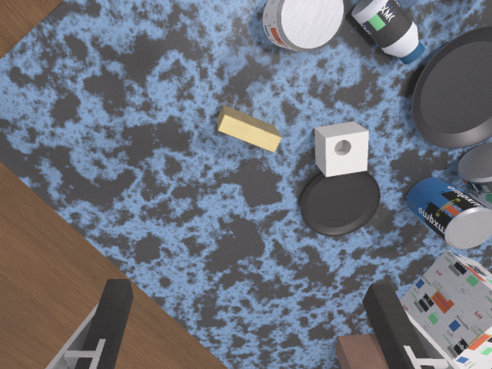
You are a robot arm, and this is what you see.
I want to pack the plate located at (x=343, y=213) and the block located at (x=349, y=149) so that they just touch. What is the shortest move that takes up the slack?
0.009 m.
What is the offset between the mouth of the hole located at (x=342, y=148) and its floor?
0.024 m.
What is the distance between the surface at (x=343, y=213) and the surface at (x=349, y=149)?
0.151 m.
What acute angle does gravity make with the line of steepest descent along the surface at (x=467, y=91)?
90 deg.
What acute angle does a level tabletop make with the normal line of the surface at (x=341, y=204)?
90 deg.
